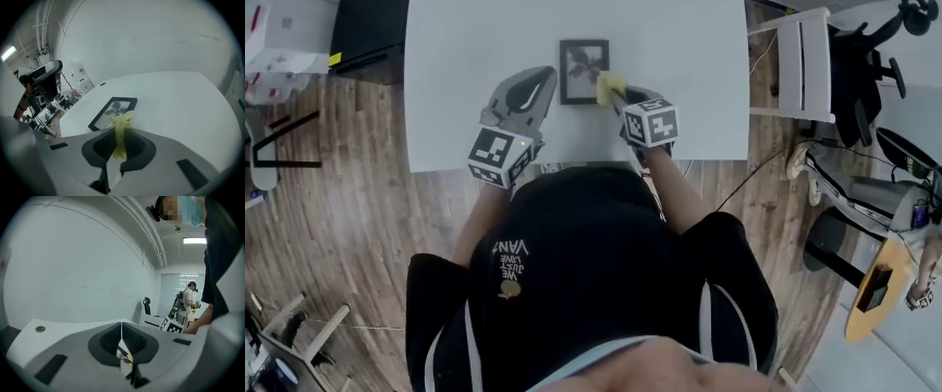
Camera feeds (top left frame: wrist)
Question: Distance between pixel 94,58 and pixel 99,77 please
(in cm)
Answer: 33.2 cm

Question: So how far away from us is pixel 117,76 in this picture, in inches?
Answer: 33.4 in

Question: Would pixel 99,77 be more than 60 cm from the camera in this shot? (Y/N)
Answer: Y

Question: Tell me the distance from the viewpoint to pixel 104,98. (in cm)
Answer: 31.2 cm

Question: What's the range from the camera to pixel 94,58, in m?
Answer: 0.793 m

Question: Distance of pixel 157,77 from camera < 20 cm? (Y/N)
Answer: N

